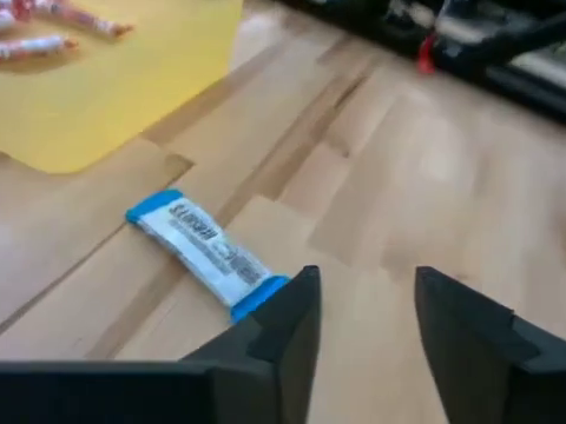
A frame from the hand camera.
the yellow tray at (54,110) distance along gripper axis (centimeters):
9.9
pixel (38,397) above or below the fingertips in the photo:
below
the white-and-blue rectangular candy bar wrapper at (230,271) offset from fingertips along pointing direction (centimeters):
6.8
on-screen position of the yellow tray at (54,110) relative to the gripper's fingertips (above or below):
above
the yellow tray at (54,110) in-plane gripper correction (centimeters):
15.1 to the left; 4.0 up
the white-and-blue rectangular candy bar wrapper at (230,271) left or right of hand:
left
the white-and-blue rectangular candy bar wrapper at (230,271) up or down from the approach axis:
down
